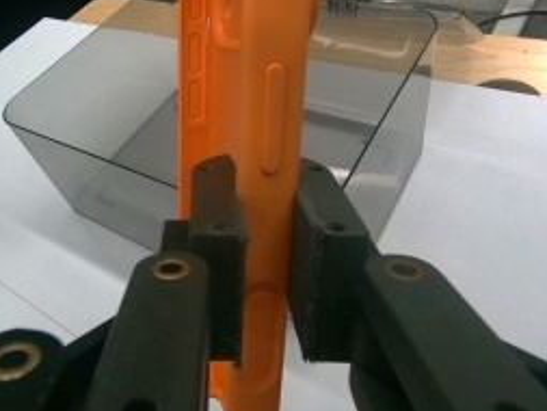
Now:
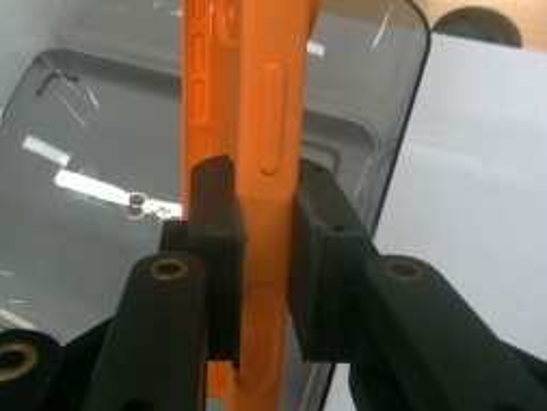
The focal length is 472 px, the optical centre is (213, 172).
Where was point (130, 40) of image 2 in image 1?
hidden
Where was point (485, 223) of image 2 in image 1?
[500, 197]
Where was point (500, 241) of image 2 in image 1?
[512, 208]
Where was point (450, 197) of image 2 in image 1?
[473, 180]
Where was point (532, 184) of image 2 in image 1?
[540, 175]
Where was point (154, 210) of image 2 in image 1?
hidden
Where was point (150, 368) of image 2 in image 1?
on the gripper
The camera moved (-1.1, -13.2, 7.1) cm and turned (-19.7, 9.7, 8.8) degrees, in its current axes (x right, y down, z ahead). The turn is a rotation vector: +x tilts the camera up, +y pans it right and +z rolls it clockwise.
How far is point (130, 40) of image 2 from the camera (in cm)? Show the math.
Match in image 1: hidden, so can't triangulate
Depth ≈ 29.7 cm
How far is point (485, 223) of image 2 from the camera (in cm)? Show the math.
Match in image 1: (500, 197)
Lens distortion: small
Without the rotation = (500, 197) rotated by (19.7, -9.7, -8.8) degrees = (400, -2)
Disparity in y = -2 − 223 = -225 px
Pixels from centre = -2 − 172 = -174 px
Depth = (focal length × move down − pixels from centre × move ahead) / disparity = (472 × (-13.2) − (-174) × 7.1) / (-225) = (-6230.4 − (-1235.4)) / (-225) = -4995 / (-225) = 22.2 cm
